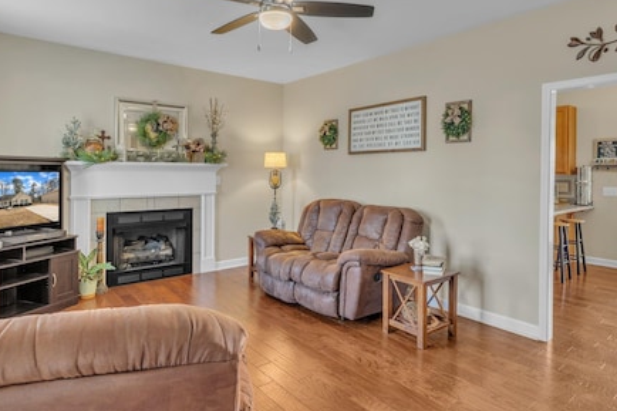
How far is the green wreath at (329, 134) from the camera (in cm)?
522.3
